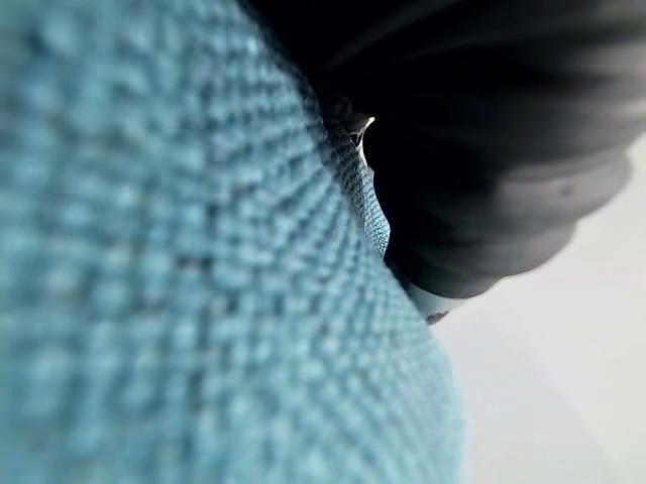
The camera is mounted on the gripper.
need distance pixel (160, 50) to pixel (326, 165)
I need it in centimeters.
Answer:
3.7 centimeters
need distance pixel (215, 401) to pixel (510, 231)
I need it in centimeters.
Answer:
8.0 centimeters
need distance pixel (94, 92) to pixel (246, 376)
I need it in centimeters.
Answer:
3.5 centimeters
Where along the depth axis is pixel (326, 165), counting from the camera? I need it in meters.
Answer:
0.068 meters
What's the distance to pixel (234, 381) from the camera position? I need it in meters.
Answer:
0.037 meters
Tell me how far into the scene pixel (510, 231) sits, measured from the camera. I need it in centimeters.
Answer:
8.3 centimeters
